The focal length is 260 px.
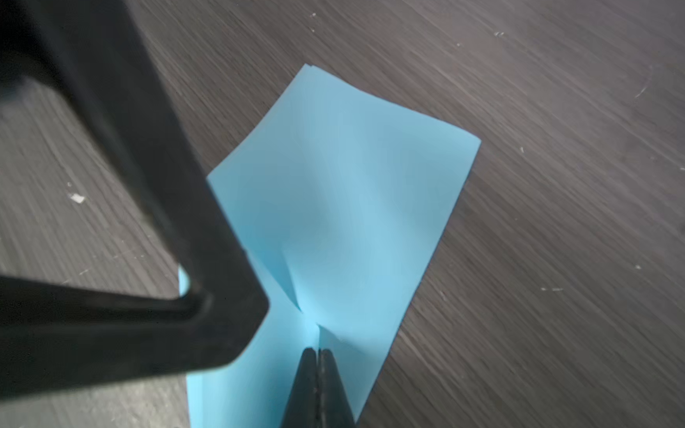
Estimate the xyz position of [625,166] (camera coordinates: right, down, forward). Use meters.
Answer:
(0.139, -0.022, 0.139)

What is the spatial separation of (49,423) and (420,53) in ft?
0.733

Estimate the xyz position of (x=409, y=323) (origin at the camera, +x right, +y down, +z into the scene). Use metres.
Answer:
(0.026, 0.040, 0.105)

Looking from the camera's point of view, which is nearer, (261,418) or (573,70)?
(261,418)

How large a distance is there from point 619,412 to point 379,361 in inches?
3.47

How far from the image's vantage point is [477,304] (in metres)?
0.110

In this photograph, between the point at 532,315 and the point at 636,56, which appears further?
the point at 636,56

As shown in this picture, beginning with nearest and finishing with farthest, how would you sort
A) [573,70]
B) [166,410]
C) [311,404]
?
1. [311,404]
2. [166,410]
3. [573,70]

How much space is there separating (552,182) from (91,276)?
8.19 inches

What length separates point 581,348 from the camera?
4.27 inches

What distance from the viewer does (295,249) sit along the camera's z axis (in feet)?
0.362

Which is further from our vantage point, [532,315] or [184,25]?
[184,25]

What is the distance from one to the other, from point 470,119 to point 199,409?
168 millimetres

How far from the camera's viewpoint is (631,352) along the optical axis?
11.0 cm

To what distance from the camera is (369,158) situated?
0.127m

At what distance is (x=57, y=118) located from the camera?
0.120m

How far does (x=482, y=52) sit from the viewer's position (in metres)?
0.157

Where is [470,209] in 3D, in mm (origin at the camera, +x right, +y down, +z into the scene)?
(58, -2, 123)

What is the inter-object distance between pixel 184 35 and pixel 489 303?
0.659 feet

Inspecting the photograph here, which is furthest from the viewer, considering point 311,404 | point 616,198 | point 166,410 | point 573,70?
point 573,70

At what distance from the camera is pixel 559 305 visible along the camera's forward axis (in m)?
0.113

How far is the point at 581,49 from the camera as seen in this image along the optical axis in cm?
16.4

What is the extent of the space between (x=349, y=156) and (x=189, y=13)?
0.129m
